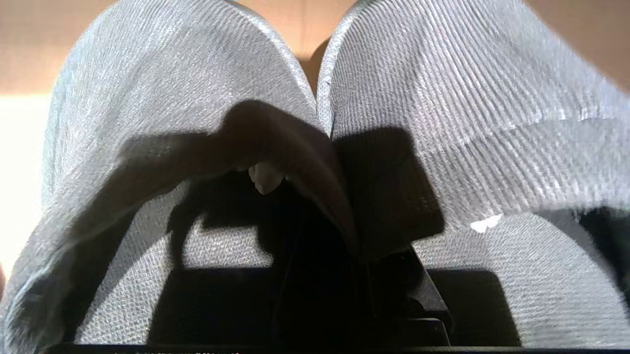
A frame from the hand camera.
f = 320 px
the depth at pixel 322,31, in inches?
About 14.4 in from the camera.

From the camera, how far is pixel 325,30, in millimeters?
I'd say 364 mm.

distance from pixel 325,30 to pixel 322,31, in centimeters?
Roughly 0.3 cm.

